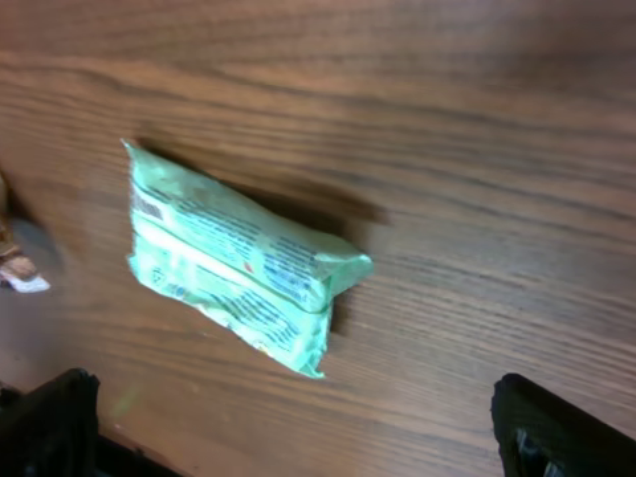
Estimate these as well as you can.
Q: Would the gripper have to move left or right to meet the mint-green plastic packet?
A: Left.
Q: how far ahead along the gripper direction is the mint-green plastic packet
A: 0.097 m.
